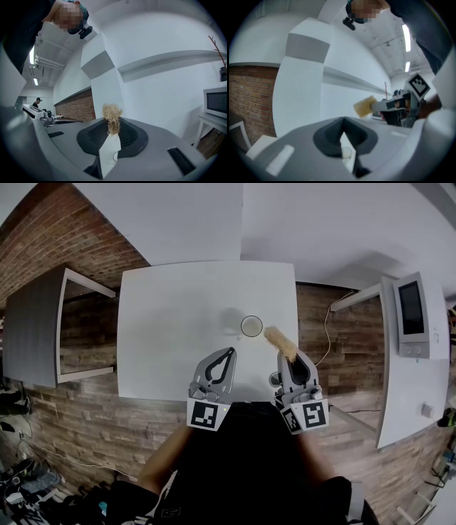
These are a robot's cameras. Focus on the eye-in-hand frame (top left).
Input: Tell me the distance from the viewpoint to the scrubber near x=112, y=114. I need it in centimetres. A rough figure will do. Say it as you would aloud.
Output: ten centimetres
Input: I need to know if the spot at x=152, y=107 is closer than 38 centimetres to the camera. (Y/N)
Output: N
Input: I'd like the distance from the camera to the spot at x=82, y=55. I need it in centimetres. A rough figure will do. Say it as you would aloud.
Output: sixty-three centimetres
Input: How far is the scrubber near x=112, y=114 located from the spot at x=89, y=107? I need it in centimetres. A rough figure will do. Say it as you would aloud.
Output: one hundred centimetres
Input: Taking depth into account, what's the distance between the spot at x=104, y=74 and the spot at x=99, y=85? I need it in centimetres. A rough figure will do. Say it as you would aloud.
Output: fourteen centimetres
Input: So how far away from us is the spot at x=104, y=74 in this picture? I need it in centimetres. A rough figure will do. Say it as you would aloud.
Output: sixty-two centimetres
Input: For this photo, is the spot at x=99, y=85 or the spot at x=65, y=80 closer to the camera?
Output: the spot at x=99, y=85
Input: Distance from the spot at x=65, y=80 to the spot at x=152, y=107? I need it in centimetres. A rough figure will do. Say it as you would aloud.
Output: two hundred nineteen centimetres
